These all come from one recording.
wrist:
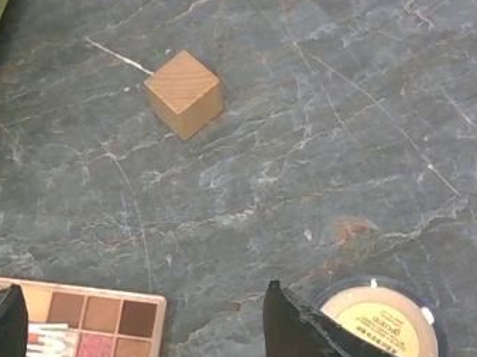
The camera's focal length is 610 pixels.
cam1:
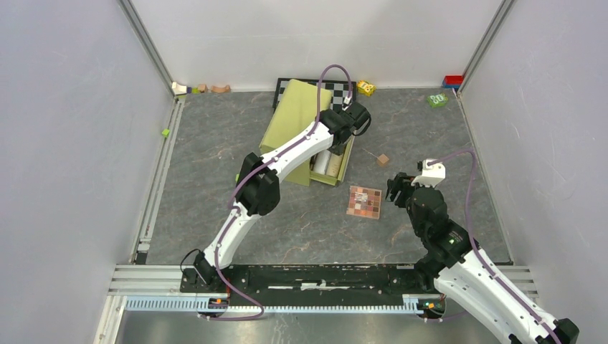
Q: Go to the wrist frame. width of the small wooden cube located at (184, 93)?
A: 3.8 cm
